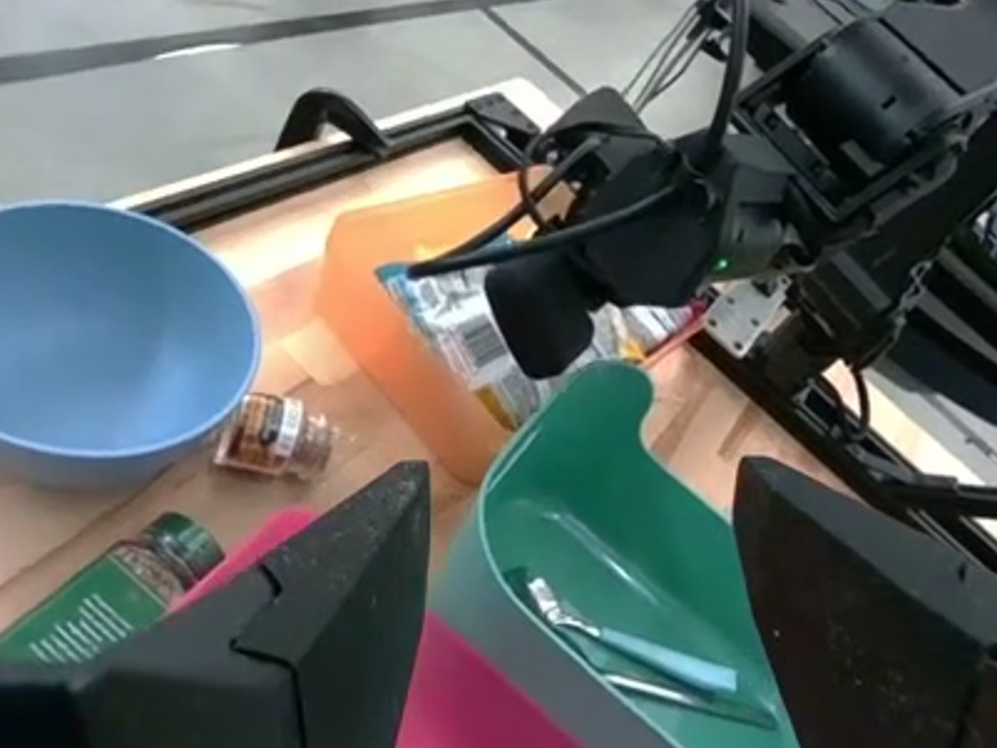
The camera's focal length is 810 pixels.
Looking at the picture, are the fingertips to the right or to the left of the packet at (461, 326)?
right
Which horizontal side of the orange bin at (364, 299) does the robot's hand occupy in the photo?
right
